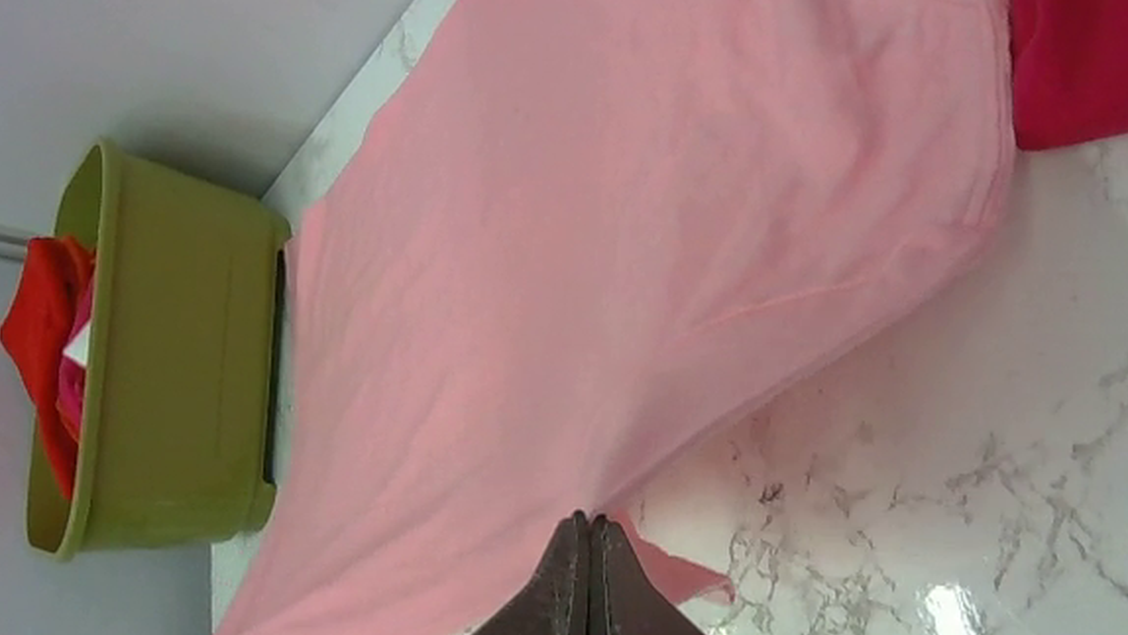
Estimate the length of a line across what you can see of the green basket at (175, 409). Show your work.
True size ~ 33.8 cm
Edges: (145, 544), (184, 175)
Size in the image = sqrt((184 - 145)**2 + (544 - 175)**2) = 371 px
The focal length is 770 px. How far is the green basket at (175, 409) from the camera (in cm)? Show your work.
Depth = focal length * true size / size in the image = 770 * 33.8 / 371 = 70.2 cm
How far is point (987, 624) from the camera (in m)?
0.266
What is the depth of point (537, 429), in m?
0.434
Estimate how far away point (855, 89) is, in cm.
30.6
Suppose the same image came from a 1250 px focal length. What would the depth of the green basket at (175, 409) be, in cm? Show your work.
Depth = focal length * true size / size in the image = 1250 * 33.8 / 371 = 113.9 cm
